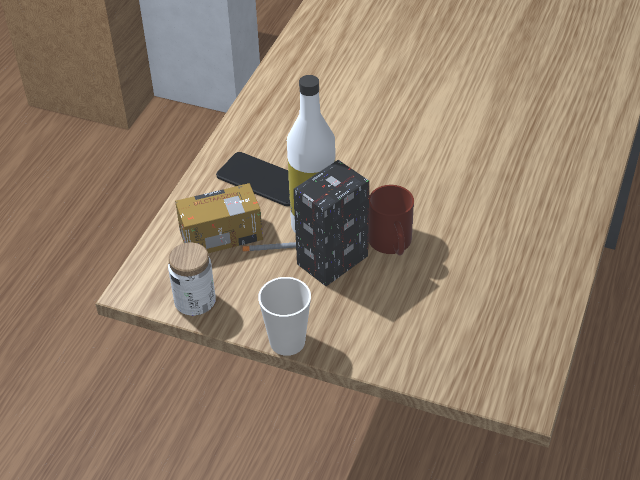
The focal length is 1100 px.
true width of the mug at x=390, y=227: 0.07 m
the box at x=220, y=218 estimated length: 0.13 m
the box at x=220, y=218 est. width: 0.09 m
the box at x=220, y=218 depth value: 1.77 m
